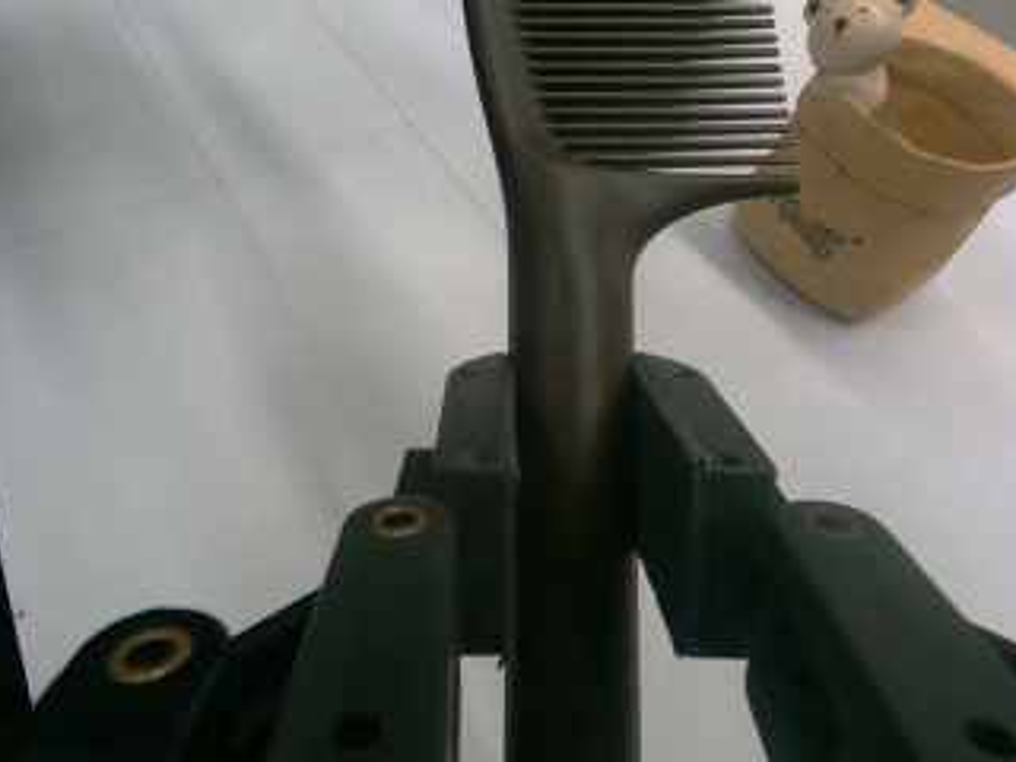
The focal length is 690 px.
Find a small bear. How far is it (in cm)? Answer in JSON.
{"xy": [862, 46], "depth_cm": 21.4}
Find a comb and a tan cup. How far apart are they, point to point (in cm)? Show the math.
Comb: pixel (633, 87), depth: about 8.9 cm
Tan cup: pixel (906, 166), depth: about 21.8 cm
Difference in the image plane: about 11.4 cm
Depth difference = 21.8 - 8.9 = 12.9 cm
Distance = sqrt(difference in the image plane^2 + depth difference^2) = sqrt(11.4^2 + 12.9^2) = 17.2 cm
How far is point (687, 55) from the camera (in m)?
0.091
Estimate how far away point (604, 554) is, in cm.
8.1
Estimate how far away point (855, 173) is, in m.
0.230
